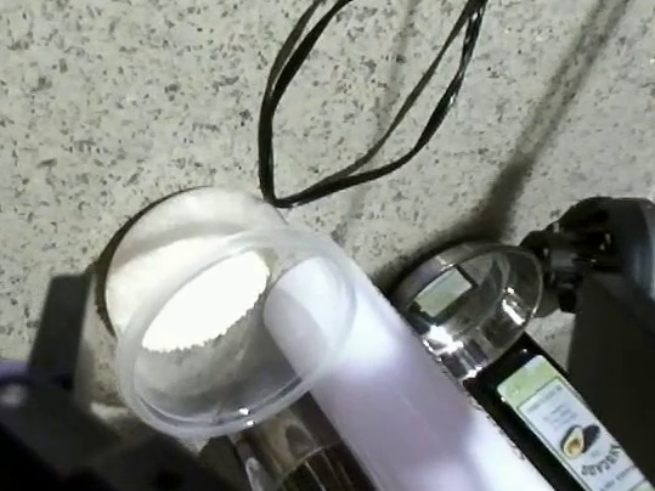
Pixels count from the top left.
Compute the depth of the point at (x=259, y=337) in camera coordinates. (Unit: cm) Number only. 57.3
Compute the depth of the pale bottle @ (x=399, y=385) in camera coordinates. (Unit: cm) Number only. 50.4
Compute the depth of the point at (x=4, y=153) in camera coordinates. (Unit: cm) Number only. 41.0
